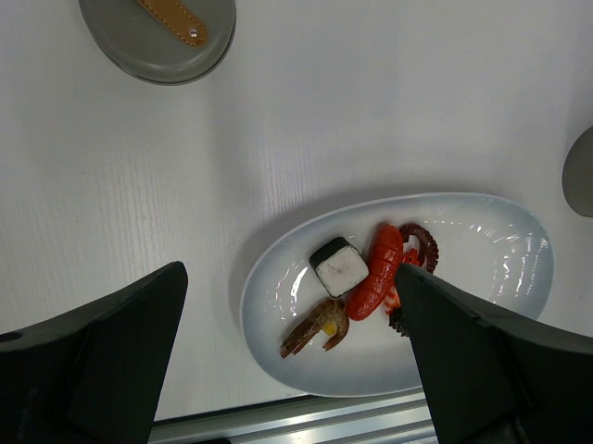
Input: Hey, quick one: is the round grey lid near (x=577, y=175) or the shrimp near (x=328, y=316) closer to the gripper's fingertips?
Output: the shrimp
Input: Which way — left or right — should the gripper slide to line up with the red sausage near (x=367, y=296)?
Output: right
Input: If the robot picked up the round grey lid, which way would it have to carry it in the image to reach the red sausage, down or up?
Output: down
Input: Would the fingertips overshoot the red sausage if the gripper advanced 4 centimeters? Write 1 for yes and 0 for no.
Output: 0
